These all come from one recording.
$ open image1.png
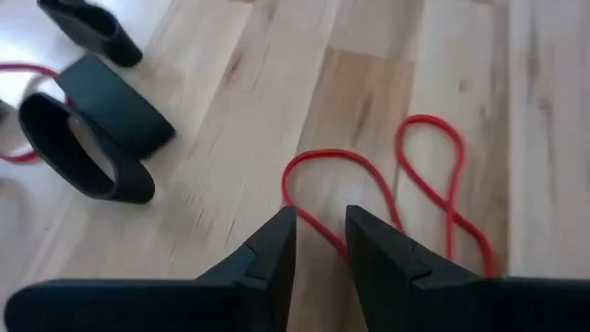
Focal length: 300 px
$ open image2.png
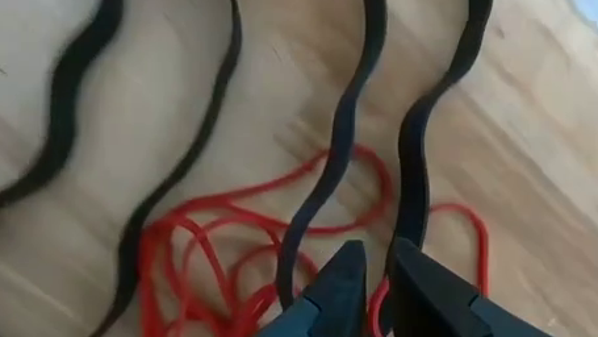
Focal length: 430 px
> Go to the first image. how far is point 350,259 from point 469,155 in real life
The straight-line distance between point 469,155 and point 350,259 is 71mm.
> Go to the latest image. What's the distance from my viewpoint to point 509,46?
From the lens, point 509,46 is about 148mm away.
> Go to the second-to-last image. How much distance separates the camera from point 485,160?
From where the picture was taken, point 485,160 is about 124mm away.
